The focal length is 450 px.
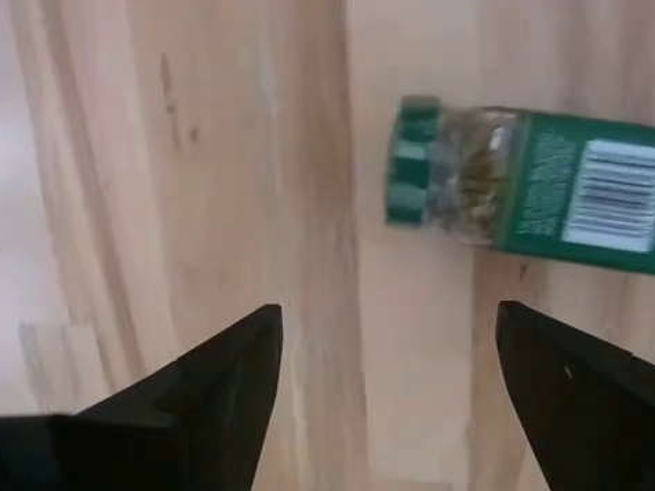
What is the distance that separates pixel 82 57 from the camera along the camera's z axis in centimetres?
19.0

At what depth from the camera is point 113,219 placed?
0.205m

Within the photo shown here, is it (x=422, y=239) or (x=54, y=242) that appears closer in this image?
(x=422, y=239)

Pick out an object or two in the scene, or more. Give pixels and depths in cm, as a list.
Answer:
- green-lidded jar (568,193): 12.0 cm

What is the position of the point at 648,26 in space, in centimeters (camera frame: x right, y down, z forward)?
(10.7, -7.3, 14.3)

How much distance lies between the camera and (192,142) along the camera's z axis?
188 millimetres

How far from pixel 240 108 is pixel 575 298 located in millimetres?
152

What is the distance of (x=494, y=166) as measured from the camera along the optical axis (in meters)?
0.125

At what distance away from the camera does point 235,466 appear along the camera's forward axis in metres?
0.075

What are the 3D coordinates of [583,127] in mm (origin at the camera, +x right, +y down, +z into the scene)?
(70, -32, 118)

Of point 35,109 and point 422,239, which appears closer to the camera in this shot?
point 422,239

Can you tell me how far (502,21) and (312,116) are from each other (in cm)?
7.6

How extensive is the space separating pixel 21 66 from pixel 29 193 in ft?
0.179

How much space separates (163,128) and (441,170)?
12.0cm

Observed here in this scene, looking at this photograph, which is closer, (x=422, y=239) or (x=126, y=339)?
(x=422, y=239)

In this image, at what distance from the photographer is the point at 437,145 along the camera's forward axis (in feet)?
0.434

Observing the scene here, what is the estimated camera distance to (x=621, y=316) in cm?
16.8

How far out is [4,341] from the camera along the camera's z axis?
23.6 cm
